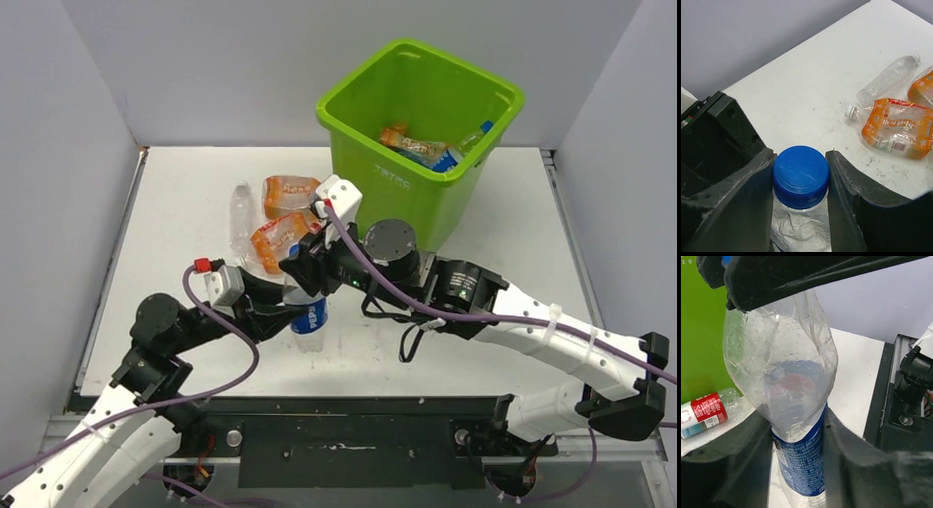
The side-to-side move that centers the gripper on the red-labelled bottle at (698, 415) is 0.193 metres to the left.
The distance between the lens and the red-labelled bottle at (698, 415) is 0.419 metres.
